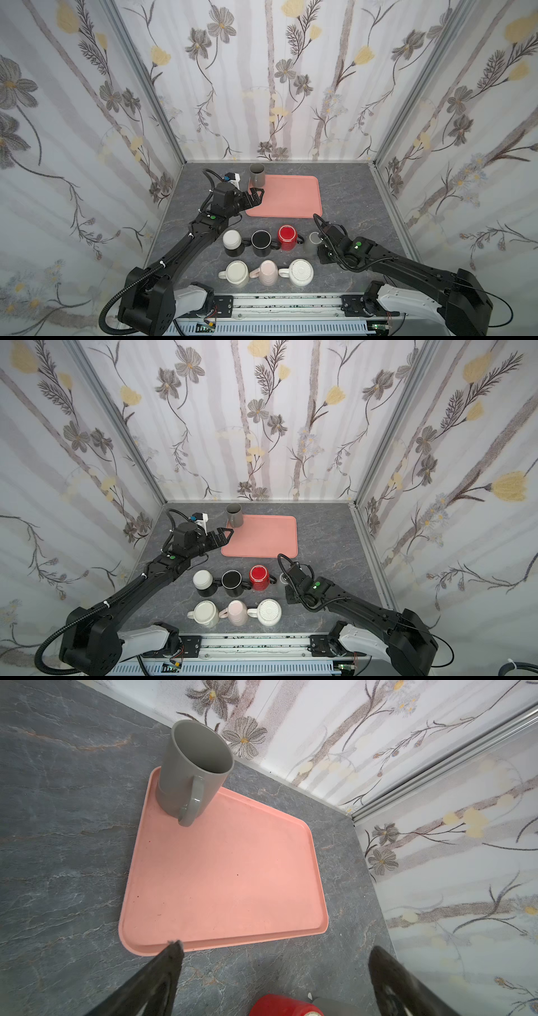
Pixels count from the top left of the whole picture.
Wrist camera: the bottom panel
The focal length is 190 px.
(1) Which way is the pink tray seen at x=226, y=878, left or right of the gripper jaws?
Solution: left
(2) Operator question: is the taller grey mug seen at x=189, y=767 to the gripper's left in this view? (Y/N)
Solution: Y
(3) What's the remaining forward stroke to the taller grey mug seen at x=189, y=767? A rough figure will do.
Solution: 18 cm
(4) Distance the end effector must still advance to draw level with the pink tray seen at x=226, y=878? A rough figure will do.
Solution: 20 cm
